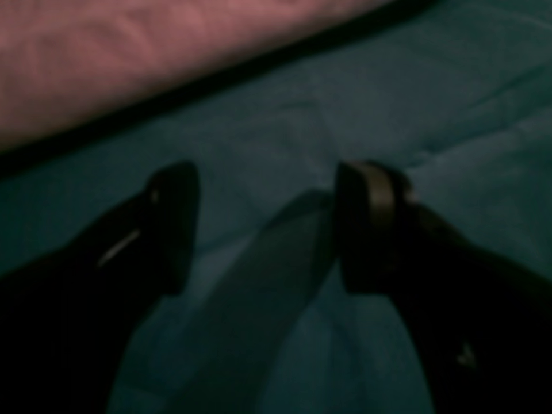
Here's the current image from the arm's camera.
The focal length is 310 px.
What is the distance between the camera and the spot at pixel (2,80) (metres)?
0.105
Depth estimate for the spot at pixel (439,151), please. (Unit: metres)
0.128
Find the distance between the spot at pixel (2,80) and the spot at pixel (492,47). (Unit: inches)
7.2
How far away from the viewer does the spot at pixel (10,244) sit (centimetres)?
11.8
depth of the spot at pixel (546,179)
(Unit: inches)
5.2
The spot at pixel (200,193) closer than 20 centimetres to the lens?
yes
